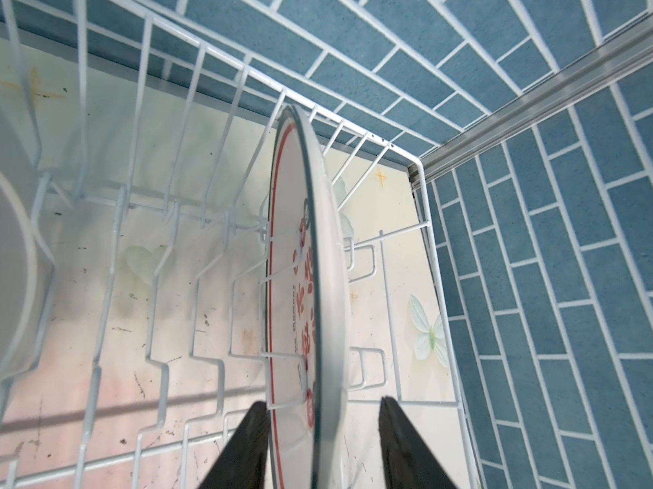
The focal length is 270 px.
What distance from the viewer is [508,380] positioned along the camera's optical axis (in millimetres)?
423

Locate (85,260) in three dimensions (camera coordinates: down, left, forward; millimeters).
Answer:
(10, 164, 182)

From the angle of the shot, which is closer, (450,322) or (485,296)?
(485,296)

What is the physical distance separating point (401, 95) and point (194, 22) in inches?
9.51

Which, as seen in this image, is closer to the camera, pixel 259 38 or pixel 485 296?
pixel 259 38

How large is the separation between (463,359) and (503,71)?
0.407 meters

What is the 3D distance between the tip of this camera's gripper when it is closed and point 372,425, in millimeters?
241

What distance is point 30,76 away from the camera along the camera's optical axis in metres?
0.196

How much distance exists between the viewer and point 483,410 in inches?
17.56

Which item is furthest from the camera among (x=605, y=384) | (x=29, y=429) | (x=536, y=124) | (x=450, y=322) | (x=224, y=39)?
(x=450, y=322)

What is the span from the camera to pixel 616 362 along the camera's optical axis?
34.0 cm

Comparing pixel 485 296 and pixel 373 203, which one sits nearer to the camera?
pixel 373 203

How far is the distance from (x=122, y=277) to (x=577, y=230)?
51.5 cm

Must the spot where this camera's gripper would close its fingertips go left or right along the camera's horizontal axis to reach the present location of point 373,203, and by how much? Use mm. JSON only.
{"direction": "right", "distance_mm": 72}

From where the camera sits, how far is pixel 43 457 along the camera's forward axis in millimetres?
146

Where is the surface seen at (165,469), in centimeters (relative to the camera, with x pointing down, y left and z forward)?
(14.1, 10.8, 17.5)

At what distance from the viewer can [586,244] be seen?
0.367 metres

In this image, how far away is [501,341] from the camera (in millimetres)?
434

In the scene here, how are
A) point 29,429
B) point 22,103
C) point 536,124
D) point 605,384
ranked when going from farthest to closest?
point 536,124
point 605,384
point 22,103
point 29,429

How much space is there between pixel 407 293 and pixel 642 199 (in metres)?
0.287

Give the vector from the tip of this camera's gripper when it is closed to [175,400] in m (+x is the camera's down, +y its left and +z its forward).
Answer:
(0.050, 0.105, 0.098)

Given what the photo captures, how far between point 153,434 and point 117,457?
20mm

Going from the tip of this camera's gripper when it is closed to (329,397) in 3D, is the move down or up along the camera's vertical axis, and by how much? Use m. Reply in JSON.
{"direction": "up", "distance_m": 0.021}

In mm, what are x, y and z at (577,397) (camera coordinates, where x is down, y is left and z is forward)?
(191, -332, 363)

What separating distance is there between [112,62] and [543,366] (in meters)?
0.603

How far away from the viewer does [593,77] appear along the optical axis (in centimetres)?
35.9

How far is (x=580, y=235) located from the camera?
0.373 m
